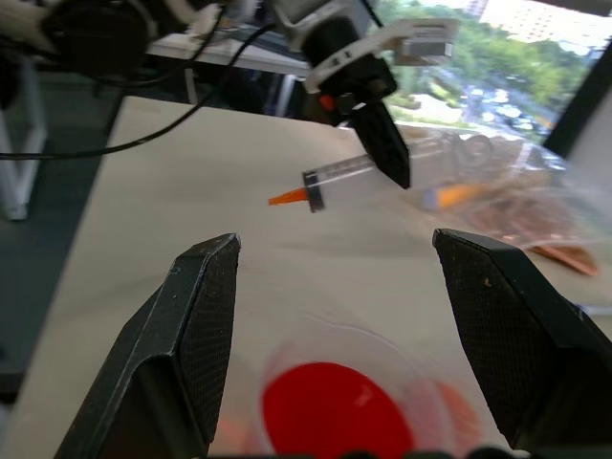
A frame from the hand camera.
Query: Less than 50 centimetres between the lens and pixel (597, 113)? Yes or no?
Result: No
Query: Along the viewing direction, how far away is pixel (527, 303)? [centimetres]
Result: 6.4 centimetres
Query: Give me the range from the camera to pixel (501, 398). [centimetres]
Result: 7.0 centimetres
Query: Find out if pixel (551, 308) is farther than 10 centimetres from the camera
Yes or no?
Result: No
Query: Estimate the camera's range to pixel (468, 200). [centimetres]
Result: 54.0 centimetres
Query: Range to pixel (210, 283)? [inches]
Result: 2.9 inches
